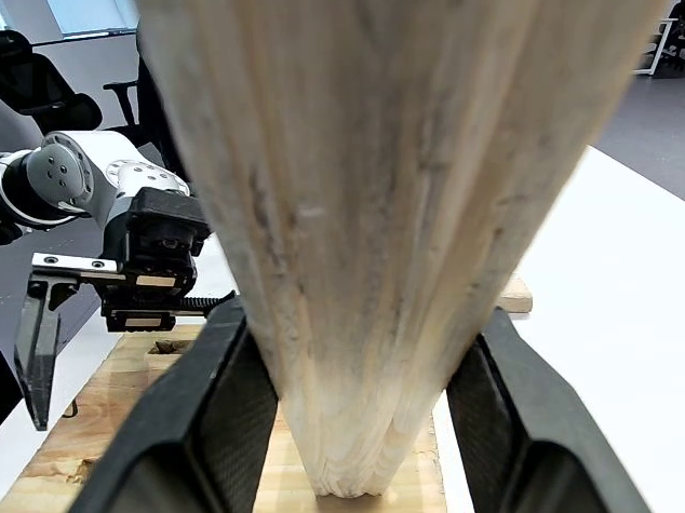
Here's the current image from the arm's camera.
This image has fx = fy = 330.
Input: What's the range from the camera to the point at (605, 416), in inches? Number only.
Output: 7.8
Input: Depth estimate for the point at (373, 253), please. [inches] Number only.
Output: 2.1
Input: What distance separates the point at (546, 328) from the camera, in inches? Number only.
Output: 10.2
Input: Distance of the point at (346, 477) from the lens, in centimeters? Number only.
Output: 12.9
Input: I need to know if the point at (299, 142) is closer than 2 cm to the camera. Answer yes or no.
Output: No
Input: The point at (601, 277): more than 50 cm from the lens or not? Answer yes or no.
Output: No
